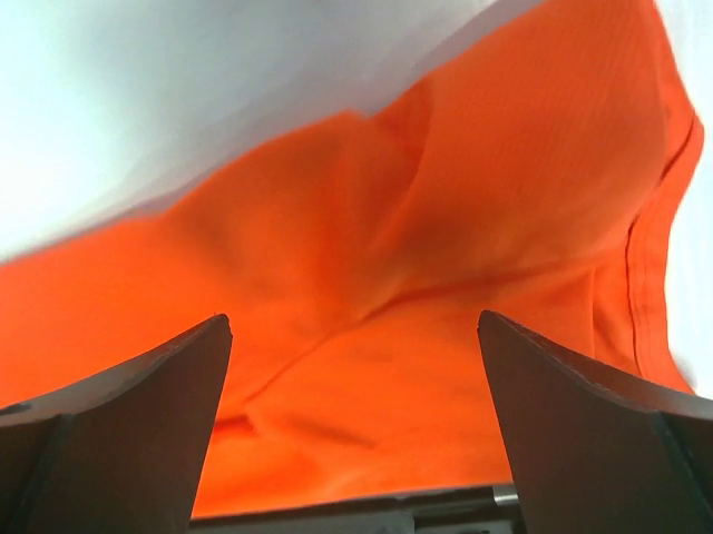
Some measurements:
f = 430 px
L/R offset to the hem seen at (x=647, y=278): right: 11.4 centimetres
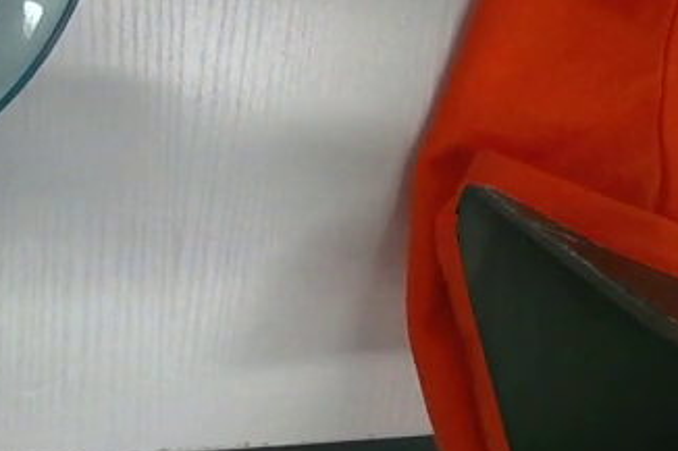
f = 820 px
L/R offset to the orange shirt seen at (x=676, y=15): right: 17.2 centimetres
